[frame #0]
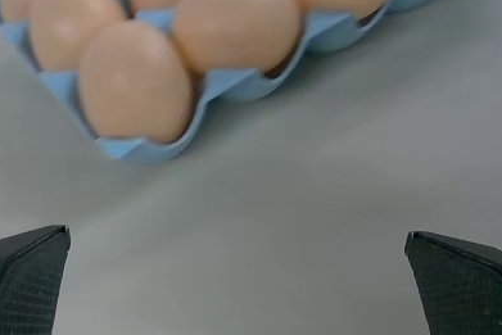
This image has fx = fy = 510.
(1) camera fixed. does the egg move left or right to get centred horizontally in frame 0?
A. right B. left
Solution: A
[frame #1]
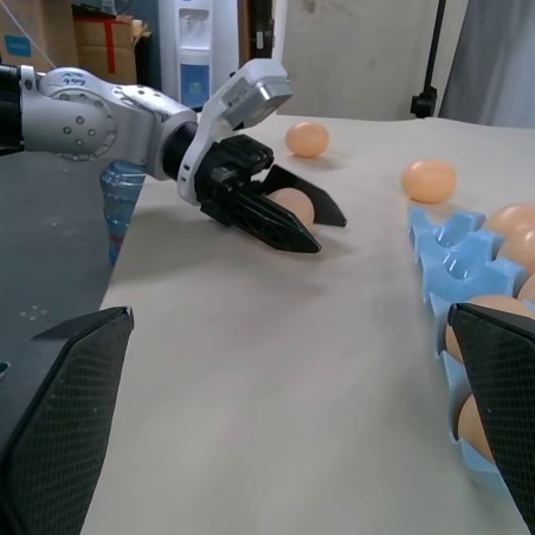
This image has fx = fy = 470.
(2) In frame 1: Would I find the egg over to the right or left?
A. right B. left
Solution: A
